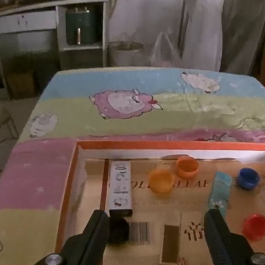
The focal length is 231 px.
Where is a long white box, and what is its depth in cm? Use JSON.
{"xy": [120, 187], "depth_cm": 25.6}
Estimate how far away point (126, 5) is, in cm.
160.9
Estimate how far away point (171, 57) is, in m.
1.228
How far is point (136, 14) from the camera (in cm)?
168.4
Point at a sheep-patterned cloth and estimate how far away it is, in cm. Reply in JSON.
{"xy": [179, 107], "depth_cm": 42.0}
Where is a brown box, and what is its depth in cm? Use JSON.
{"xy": [170, 244], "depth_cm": 20.5}
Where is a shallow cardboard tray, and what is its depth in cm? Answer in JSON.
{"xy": [179, 145], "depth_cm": 30.1}
